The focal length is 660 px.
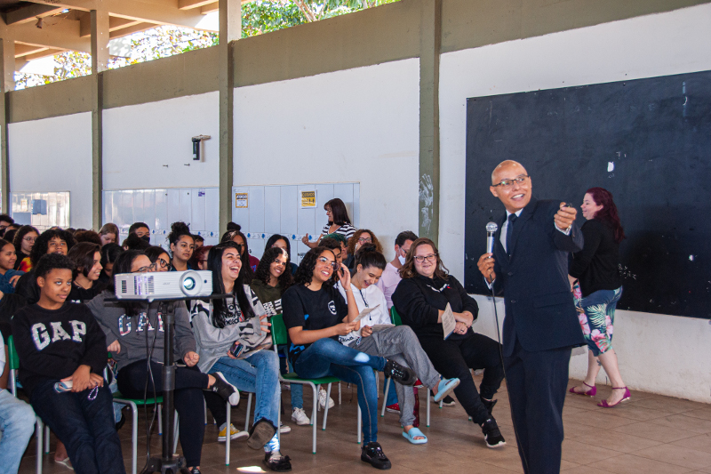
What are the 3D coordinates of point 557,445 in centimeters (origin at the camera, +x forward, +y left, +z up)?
(285, -88, -90)

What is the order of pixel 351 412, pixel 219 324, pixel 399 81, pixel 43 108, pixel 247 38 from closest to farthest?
pixel 219 324 < pixel 351 412 < pixel 399 81 < pixel 247 38 < pixel 43 108

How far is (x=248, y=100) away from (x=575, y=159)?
14.9 ft

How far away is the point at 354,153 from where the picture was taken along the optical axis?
24.2 ft

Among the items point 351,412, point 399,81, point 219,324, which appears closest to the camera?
point 219,324

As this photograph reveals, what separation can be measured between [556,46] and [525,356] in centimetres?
377

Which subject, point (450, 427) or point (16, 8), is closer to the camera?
point (450, 427)

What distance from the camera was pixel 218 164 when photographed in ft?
29.2

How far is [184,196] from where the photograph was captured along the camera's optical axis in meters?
9.37

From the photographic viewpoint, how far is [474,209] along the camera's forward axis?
6.30 m

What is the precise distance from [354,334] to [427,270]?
2.32 feet

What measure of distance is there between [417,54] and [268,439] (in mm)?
4518

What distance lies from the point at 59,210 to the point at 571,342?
428 inches

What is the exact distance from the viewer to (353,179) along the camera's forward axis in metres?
7.40

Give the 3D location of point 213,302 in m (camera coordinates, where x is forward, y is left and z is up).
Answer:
(3.94, 0.85, -0.39)

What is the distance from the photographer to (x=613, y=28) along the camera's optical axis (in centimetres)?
546

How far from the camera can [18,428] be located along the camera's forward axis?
312cm

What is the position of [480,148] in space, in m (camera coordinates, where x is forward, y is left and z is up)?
(6.27, -1.19, 0.84)

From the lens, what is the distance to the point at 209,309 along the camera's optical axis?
391 centimetres

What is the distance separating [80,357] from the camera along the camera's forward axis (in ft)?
10.9

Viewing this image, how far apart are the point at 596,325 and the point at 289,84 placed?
4.77 m

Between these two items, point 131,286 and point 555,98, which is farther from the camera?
point 555,98

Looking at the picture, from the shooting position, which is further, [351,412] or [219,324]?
[351,412]
